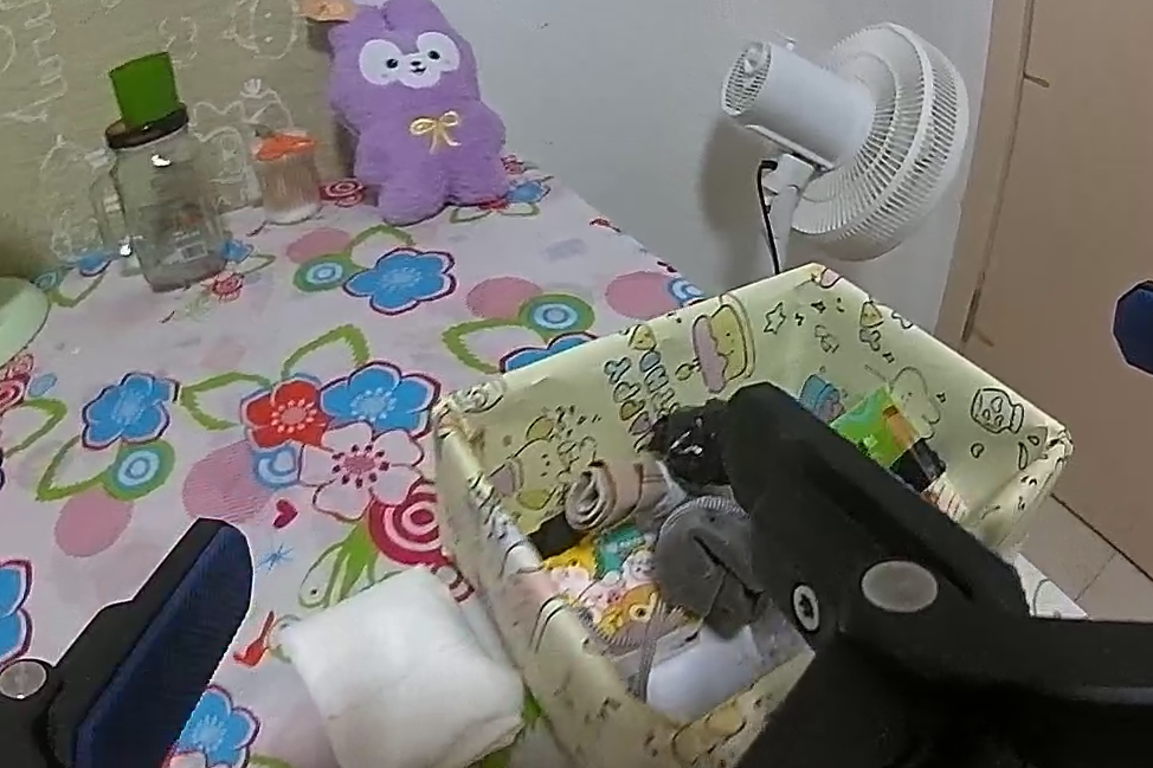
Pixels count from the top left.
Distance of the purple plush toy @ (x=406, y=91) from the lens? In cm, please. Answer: 60 cm
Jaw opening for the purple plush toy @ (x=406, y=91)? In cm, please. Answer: 12 cm
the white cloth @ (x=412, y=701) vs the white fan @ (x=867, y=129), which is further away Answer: The white fan
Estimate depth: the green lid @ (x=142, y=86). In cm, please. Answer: 48 cm
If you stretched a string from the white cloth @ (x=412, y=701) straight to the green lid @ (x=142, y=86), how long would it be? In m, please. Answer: 0.48 m
